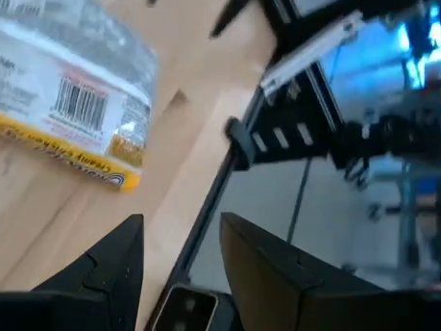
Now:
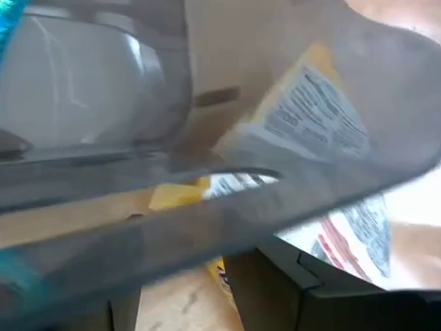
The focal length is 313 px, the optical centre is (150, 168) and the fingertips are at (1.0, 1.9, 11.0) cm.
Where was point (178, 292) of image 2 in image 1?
out of view
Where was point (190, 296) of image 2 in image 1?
[5, 161]
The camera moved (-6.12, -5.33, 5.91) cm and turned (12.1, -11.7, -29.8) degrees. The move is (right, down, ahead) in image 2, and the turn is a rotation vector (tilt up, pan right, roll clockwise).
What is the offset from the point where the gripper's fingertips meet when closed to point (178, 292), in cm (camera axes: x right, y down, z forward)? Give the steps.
Same point in image 1: out of view, so can't triangulate
Depth by eye ≈ 12.9 cm
Right of the camera = (x - centre x) · depth / focal length = (178 - 150) · 12.9 / 313 = 1.2 cm
Down from the camera = (y - centre y) · depth / focal length = (292 - 168) · 12.9 / 313 = 5.1 cm
From the fingertips = (right, down, depth) - fingertips = (1.2, 5.1, 12.9) - (1.0, 1.9, 11.0) = (0.2, 3.2, 1.9) cm
Between the fingers? no
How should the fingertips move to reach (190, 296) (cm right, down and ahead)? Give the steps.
Same point in image 1: (5, 161)
Lens distortion: small
With the camera's turn undone = (5, 161) rotated by (-12.1, 11.7, 29.8) degrees = (79, 172)
Disparity in y = 172 - 296 = -124 px
Pixels from centre = 172 - 168 = 4 px
Depth = (focal length · move down - pixels from centre · move ahead) / disparity = (313 · (-5.33) - 4 · 5.91) / (-124) = (-1668.29 - 23.64) / (-124) = -1691.93 / (-124) = 13.6 cm
Right of the camera = (x - centre x) · depth / focal length = (190 - 150) · 13.6 / 313 = 1.7 cm
Down from the camera = (y - centre y) · depth / focal length = (296 - 168) · 13.6 / 313 = 5.6 cm
From the fingertips = (right, down, depth) - fingertips = (1.7, 5.6, 13.6) - (1.0, 1.9, 11.0) = (0.7, 3.7, 2.6) cm
Between the fingers? no
